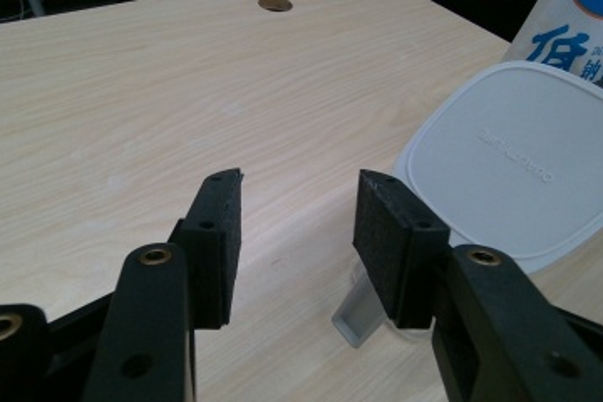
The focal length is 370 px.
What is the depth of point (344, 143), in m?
0.35
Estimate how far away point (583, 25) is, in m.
0.24
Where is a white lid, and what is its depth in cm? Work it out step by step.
Location: (515, 161)
Edges: (464, 85), (591, 233)
Apparent size = sqrt((591 - 464)^2 + (233 - 85)^2) = 195 px
Real size ≈ 8.5 cm
Depth = focal length * real size / apparent size = 370 * 8.5 / 195 = 16.1 cm
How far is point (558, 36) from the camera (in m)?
0.25
